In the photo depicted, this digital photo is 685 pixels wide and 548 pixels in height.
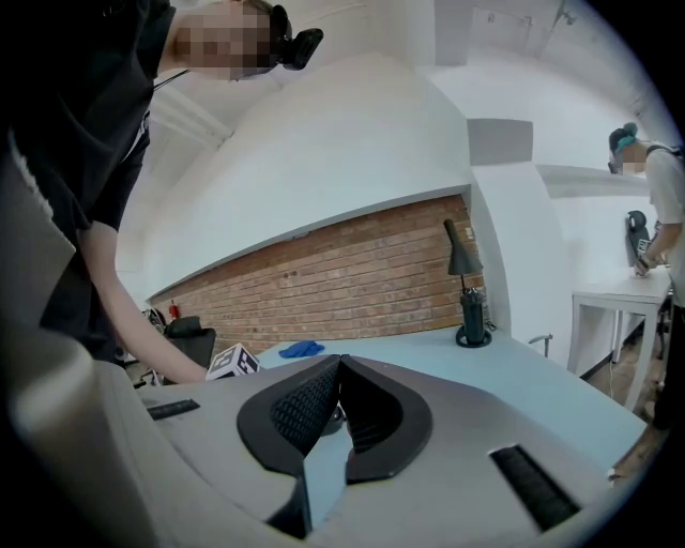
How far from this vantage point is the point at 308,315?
0.984m

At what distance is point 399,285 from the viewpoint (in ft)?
2.690

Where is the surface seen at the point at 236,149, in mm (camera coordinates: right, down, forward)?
(-983, -1156, 1116)

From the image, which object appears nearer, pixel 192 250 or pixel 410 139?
pixel 410 139

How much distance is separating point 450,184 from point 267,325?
141.6 centimetres

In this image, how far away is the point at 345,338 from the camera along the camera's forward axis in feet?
2.968

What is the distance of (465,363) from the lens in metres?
0.399

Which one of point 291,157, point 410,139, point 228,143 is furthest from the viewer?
point 228,143

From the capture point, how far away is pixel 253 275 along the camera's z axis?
1.150 meters

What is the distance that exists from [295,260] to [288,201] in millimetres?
370

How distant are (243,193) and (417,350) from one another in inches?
57.81

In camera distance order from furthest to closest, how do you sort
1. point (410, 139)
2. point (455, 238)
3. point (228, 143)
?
point (228, 143) > point (410, 139) > point (455, 238)

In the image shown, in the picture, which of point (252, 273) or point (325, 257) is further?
point (252, 273)

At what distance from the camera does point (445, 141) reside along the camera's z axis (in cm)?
61.3

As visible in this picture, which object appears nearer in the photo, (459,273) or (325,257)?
(459,273)

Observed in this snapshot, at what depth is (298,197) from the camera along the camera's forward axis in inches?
34.30

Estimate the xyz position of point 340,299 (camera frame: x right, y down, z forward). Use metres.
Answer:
(-0.007, 0.146, 0.919)

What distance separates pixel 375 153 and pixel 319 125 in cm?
48.6

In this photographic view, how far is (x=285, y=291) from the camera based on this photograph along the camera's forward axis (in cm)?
104.6

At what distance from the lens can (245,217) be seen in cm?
101.5

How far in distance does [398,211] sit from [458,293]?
1.774ft

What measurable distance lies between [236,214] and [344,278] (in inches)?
37.47

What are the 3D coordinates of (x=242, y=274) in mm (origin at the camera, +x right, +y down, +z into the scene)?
(-808, 6, 1192)
